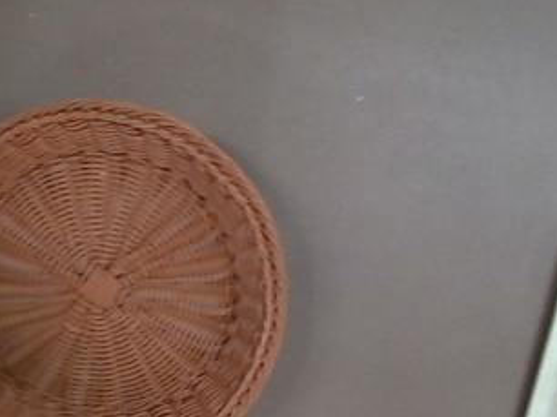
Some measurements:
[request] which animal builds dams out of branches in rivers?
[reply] a beaver
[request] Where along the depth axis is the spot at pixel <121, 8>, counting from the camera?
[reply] About 56.3 centimeters from the camera.
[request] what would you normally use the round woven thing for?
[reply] holding bread, fruit or small items
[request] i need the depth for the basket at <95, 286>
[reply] Depth: 56.2 centimeters.
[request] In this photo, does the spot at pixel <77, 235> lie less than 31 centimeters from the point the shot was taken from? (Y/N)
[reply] N
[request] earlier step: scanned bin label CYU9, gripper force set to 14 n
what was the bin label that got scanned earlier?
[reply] the scanned bin label was CYU9.
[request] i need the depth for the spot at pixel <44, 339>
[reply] Estimated at 56.2 centimeters.
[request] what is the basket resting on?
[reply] the basket is on a plain grey surface.
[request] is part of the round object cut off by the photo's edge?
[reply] yes, it is
